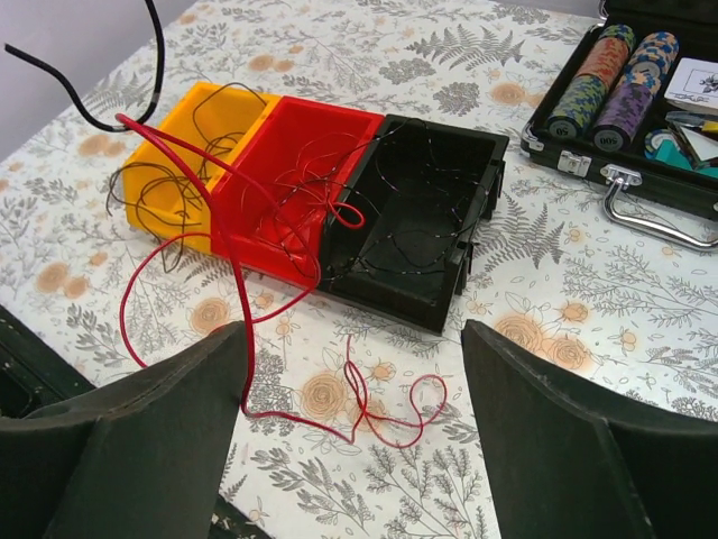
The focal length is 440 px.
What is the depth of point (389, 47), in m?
0.613
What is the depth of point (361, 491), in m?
0.334
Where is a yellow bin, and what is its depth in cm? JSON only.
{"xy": [226, 118], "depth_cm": 52.2}
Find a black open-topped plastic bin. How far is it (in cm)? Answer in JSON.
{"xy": [424, 182], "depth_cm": 46.4}
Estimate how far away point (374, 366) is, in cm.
38.3
